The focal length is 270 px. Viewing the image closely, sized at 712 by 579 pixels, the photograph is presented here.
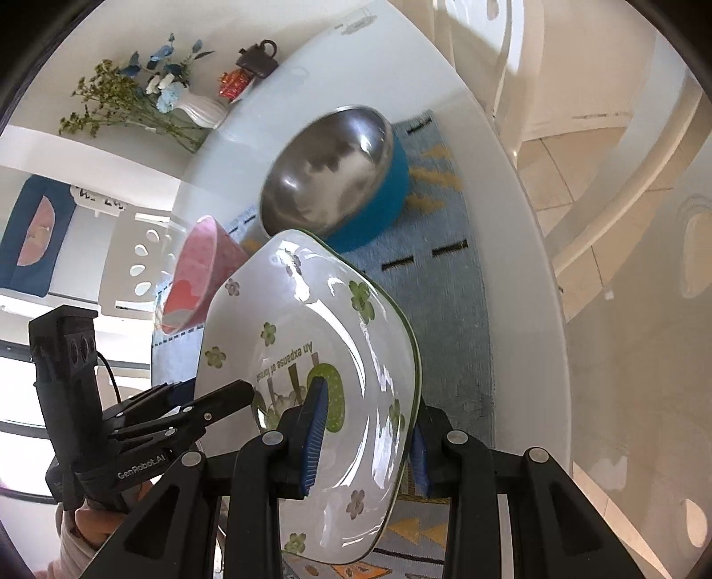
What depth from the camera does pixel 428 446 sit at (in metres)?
0.076

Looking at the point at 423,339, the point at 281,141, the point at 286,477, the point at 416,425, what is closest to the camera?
the point at 286,477

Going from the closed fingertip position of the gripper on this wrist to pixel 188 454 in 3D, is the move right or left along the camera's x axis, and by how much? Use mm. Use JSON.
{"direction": "left", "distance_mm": 52}

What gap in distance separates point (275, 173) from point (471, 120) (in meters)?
0.156

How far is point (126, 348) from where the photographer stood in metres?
0.548

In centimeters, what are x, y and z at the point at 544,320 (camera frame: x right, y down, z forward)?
(9.5, 0.6, 11.6)

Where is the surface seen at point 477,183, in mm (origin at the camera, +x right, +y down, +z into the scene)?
(76, -79, 149)

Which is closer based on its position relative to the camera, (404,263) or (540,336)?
(540,336)

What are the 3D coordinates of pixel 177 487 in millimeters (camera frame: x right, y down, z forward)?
(-49, 49, 51)

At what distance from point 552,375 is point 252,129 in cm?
52.8

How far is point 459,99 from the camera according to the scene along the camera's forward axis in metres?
0.167

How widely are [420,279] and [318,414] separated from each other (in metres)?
0.101

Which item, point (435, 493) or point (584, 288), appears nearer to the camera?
point (435, 493)

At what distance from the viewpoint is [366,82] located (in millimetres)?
237

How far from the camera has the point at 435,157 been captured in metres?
0.170

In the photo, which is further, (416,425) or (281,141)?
(281,141)

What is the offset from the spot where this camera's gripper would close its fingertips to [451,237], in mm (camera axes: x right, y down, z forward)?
(55, -79, 24)

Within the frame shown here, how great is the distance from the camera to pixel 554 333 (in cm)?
11.2

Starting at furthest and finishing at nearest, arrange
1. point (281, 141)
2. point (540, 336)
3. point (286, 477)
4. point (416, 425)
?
1. point (281, 141)
2. point (540, 336)
3. point (416, 425)
4. point (286, 477)

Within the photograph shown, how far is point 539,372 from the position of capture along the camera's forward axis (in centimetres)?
11.3

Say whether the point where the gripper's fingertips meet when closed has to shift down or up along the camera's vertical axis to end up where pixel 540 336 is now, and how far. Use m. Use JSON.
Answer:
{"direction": "up", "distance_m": 0.023}

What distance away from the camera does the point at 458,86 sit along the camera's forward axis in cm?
16.9

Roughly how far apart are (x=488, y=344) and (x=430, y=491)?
0.089 m

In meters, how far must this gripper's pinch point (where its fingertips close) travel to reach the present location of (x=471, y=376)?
0.059

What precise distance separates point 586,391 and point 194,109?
1.221 metres

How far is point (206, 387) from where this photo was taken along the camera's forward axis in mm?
179

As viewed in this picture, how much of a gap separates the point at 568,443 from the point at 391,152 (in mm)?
182
